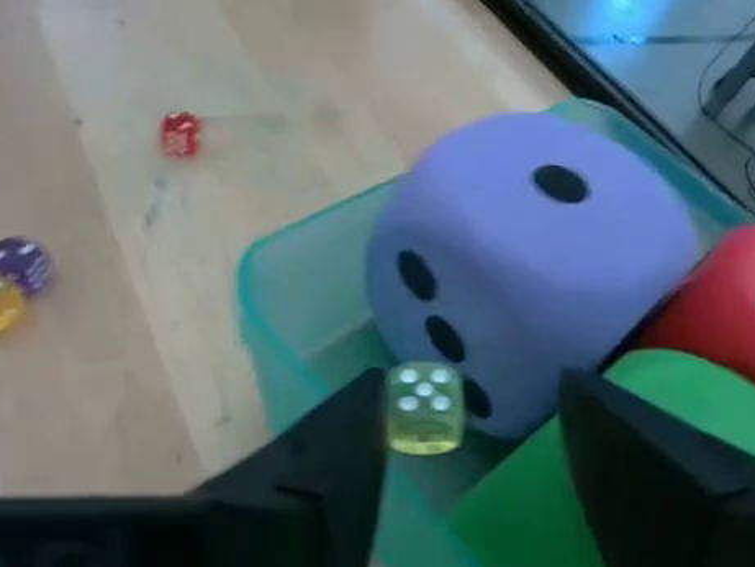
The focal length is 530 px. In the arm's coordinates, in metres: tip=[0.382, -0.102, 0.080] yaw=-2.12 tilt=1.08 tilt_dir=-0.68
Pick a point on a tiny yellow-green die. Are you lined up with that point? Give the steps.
Tiny yellow-green die: at (423, 407)
Spot straight below the gripper: (473, 386)
Gap right in the picture ≈ -0.011 m
Gap up in the picture ≈ -0.008 m
Picture right, in the arm's axes = (cos(yaw), sin(yaw)) = (cos(-2.12), sin(-2.12)) = (-0.522, -0.853)
Picture up, in the arm's axes = (-sin(yaw), cos(yaw)) = (0.853, -0.522)
Move = gap right · picture right + gap up · picture up = -0.011 · (-0.522, -0.853) + (-0.008) · (0.853, -0.522) = (-0.001, 0.014) m
Goal = tip + move = (0.382, -0.102) + (-0.001, 0.014) = (0.381, -0.088) m
Distance to move = √((-0.001)² + 0.014²) = 0.014 m
Lined up (within 0.02 m)? 0.014 < 0.02, so yes
